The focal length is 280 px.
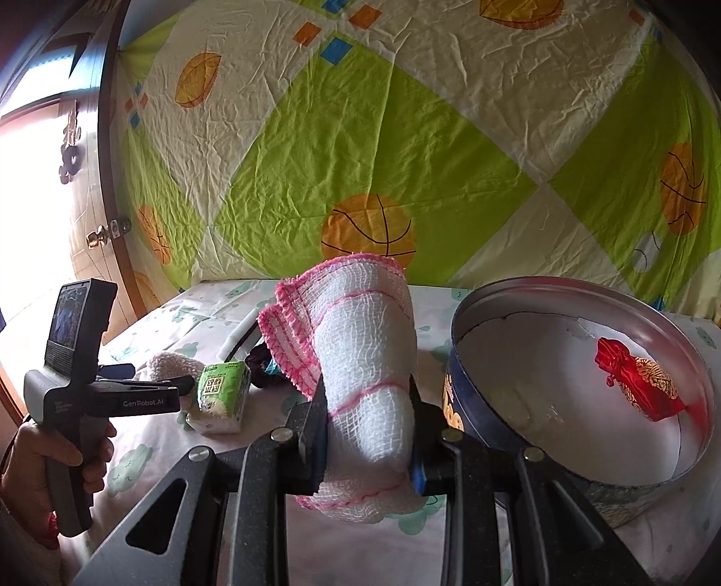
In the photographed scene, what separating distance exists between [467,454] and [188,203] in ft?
2.002

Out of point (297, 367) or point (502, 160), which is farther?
point (502, 160)

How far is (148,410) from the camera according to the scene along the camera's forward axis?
15.2cm

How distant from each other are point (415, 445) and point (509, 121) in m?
0.361

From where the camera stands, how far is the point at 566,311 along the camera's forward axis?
0.279 metres

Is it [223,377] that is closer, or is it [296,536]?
[296,536]

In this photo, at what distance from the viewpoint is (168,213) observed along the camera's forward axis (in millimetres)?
486

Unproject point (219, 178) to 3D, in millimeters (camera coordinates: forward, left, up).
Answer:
(407, 259, 237)

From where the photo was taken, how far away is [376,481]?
0.079 meters

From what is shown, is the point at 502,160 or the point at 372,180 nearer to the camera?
the point at 502,160

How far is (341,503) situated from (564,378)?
0.236 meters

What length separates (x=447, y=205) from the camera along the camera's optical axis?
33.4 centimetres

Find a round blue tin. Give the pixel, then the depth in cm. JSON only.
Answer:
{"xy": [581, 383], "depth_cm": 19.6}

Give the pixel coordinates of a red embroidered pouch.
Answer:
[640, 390]

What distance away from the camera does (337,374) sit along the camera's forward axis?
0.102m

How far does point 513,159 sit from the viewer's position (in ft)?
0.892

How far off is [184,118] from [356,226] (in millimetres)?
430

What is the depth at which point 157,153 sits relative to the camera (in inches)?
16.44

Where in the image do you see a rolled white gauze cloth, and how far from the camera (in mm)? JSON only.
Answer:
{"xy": [367, 356], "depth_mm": 100}

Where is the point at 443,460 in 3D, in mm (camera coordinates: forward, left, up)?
(72, -24, -45)
